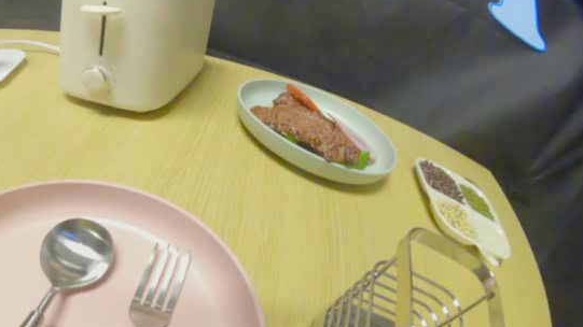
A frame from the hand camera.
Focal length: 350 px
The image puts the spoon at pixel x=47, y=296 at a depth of 5.4 inches.
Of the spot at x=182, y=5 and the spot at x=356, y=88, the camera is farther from the spot at x=356, y=88.
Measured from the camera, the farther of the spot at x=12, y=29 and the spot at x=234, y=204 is the spot at x=12, y=29.
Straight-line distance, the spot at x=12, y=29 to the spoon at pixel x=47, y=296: 28.8 inches.
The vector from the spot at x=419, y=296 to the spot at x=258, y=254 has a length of 6.2 inches.
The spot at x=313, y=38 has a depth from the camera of 24.9 inches.
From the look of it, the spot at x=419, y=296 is 11.1 inches from the camera.
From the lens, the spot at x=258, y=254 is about 9.8 inches away.
